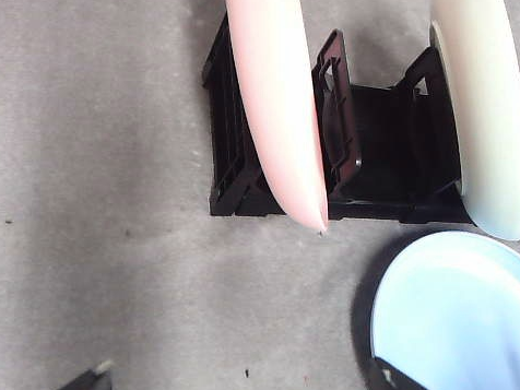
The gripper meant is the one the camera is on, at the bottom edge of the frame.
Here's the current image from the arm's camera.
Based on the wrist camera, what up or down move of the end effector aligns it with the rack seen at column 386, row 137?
Up 1.9 centimeters.
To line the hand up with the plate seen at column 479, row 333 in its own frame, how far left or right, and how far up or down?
Right 18.6 centimeters, then down 12.3 centimeters.
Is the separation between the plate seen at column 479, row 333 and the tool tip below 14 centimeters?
No.
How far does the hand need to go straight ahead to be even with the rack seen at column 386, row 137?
~31.6 centimeters.
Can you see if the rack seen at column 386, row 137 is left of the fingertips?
No.
